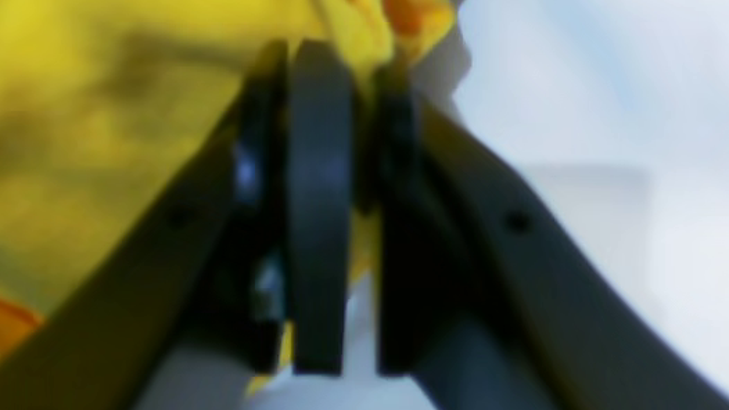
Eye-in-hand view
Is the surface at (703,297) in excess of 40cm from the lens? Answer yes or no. no
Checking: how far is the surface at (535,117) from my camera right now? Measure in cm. Maybe 16.9cm.
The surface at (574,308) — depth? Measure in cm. 7.3cm.
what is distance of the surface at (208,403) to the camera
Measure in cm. It's 8.4cm away.
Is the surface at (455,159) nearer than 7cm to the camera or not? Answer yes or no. no
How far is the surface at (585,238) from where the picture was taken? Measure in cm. Depth: 17.2cm.
